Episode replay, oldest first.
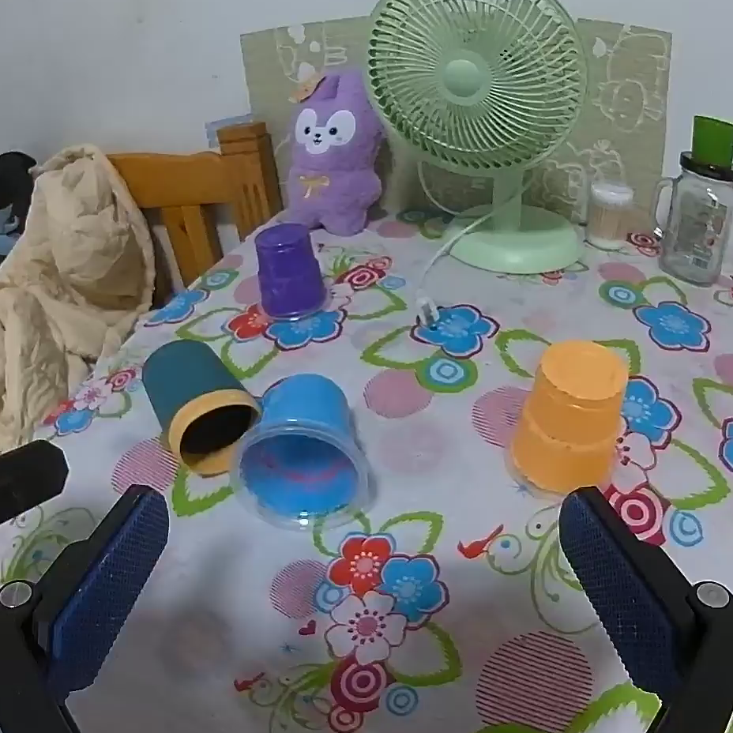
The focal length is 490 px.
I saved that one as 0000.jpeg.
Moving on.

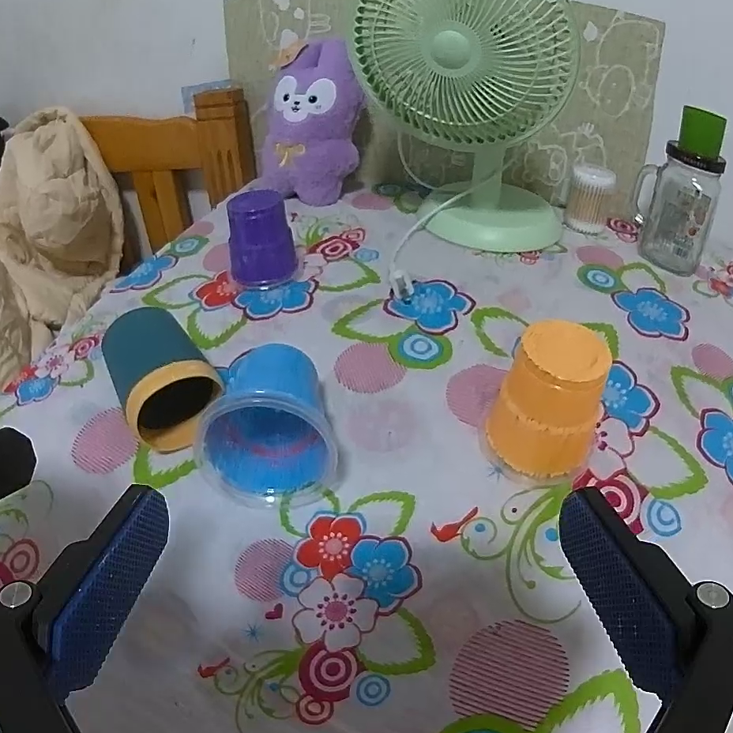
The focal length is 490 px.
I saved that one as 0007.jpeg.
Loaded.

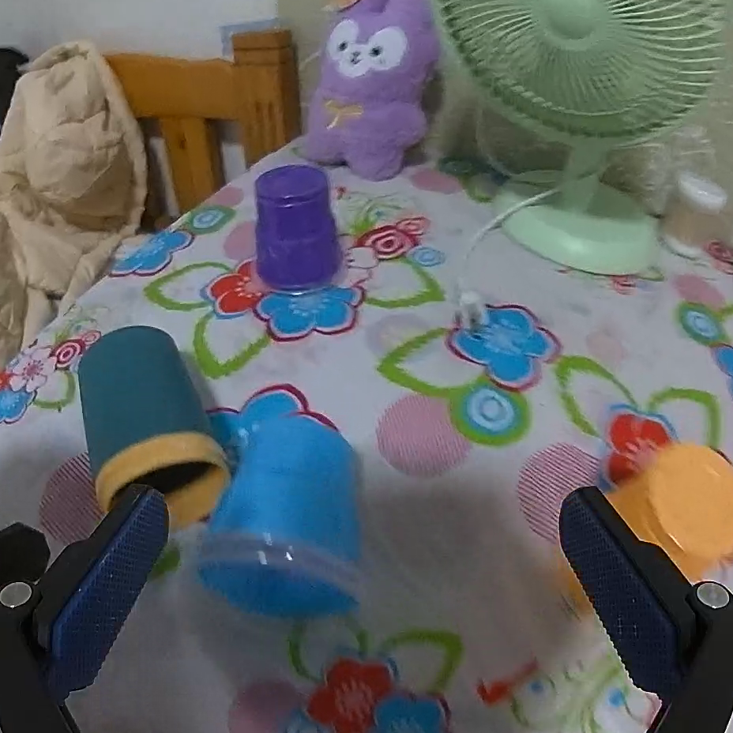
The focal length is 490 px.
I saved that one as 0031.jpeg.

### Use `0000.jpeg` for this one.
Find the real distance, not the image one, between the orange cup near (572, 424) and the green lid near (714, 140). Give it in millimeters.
383 millimetres.

